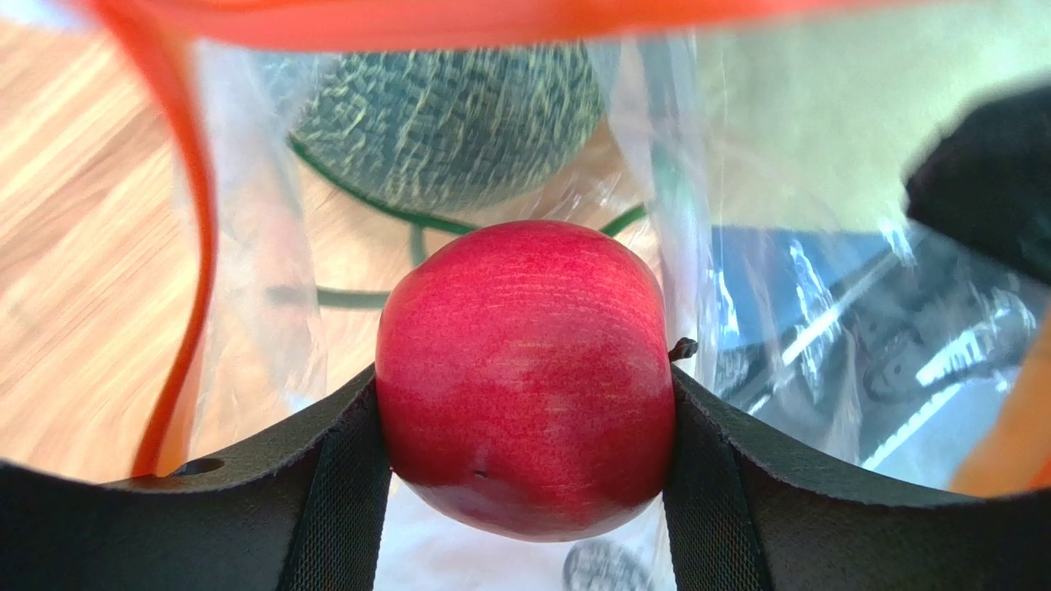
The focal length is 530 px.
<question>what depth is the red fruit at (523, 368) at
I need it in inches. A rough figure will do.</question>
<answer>4 in</answer>
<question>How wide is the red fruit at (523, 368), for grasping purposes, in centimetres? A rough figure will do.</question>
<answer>7 cm</answer>
